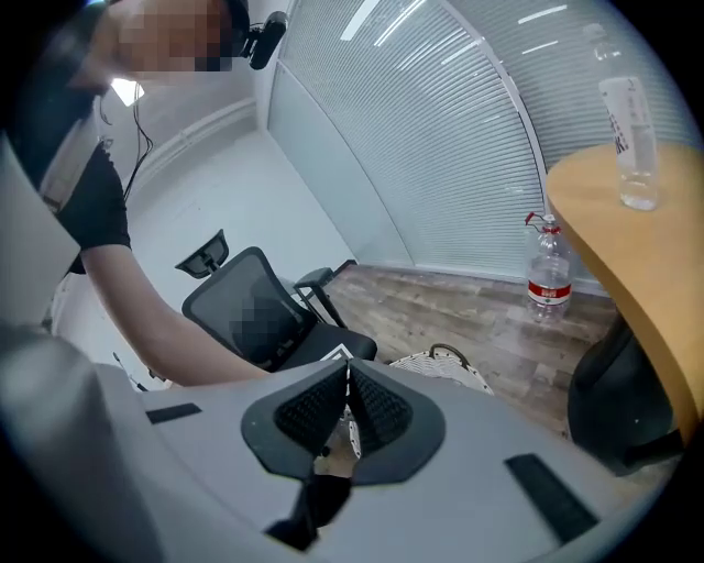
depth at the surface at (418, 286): 1.40 m
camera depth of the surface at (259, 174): 1.93 m
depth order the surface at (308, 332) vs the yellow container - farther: not in this picture
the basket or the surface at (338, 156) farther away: the surface at (338, 156)
